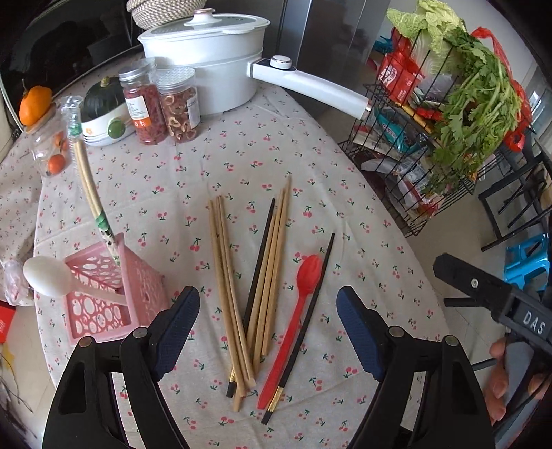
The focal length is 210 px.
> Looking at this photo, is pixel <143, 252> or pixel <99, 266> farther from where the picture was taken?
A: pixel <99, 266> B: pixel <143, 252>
B: pixel <143, 252>
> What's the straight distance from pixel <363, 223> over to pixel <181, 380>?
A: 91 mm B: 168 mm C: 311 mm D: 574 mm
C: 311 mm
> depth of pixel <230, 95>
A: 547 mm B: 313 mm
B: 313 mm
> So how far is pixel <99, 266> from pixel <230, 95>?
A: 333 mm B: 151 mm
A: 333 mm
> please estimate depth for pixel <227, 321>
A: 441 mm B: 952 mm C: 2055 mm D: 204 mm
D: 204 mm
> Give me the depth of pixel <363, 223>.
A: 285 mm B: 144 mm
A: 285 mm
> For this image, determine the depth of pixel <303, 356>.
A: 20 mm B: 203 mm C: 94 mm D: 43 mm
B: 203 mm
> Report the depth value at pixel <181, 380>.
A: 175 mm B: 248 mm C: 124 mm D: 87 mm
A: 175 mm
